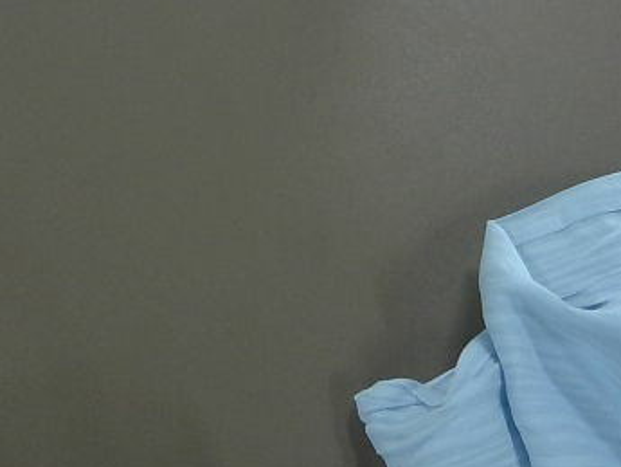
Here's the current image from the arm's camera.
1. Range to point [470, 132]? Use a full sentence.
As far as I can tell, point [470, 132] is 31.4 centimeters from the camera.
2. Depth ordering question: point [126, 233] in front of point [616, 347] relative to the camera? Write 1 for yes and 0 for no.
0
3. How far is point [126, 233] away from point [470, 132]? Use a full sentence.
Measured in 3D, the distance from point [126, 233] to point [470, 132] is 13.2 centimeters.
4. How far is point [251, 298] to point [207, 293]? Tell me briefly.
The distance of point [251, 298] from point [207, 293] is about 1.5 centimeters.
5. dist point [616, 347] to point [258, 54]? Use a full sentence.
Taking depth into account, point [616, 347] and point [258, 54] are 16.8 centimeters apart.
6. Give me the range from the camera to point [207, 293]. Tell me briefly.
The camera is separated from point [207, 293] by 28.9 centimeters.
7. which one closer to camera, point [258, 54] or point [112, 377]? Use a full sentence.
Of point [258, 54] and point [112, 377], the shallower in depth is point [112, 377].
